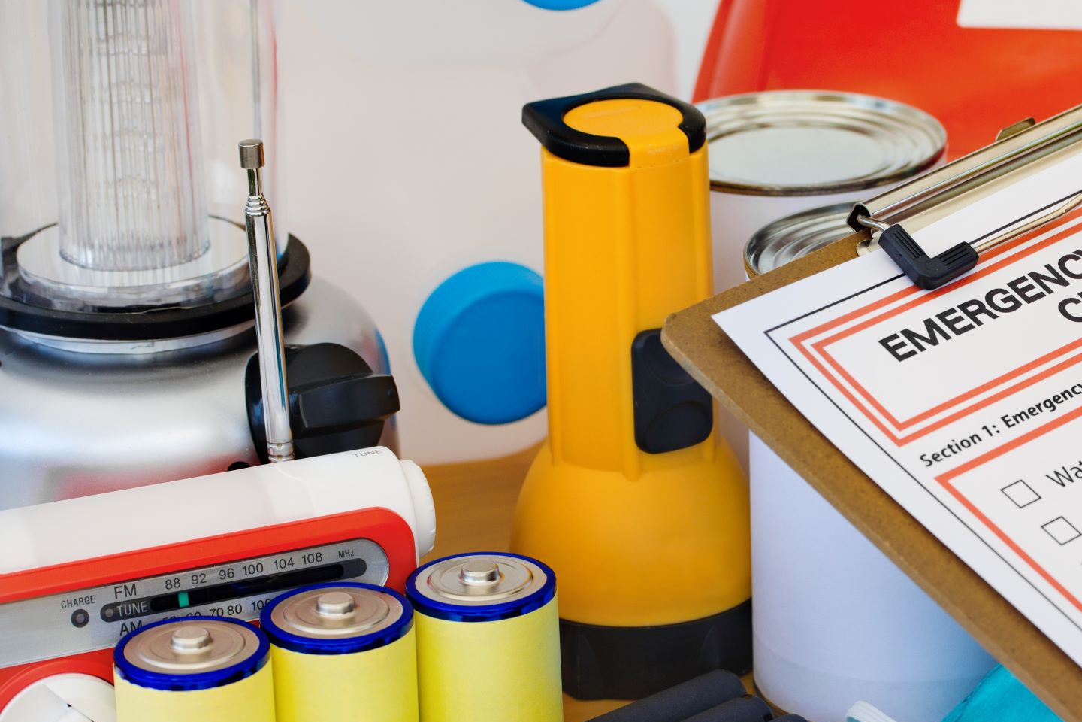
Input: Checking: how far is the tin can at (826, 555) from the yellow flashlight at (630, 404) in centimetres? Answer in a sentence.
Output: The distance from the tin can at (826, 555) to the yellow flashlight at (630, 404) is 6.8 centimeters.
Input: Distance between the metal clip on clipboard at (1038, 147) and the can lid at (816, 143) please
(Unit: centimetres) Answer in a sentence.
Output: The distance separating the metal clip on clipboard at (1038, 147) and the can lid at (816, 143) is roughly 11.4 centimeters.
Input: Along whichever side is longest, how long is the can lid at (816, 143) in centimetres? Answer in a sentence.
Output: Tip to tip, the can lid at (816, 143) measures about 7.1 centimeters.
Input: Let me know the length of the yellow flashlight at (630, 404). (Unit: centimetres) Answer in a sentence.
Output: From one end to the other, the yellow flashlight at (630, 404) is roughly 16.3 centimeters.
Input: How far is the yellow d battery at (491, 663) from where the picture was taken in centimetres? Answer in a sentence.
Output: From the lens, the yellow d battery at (491, 663) is about 58.3 centimeters away.
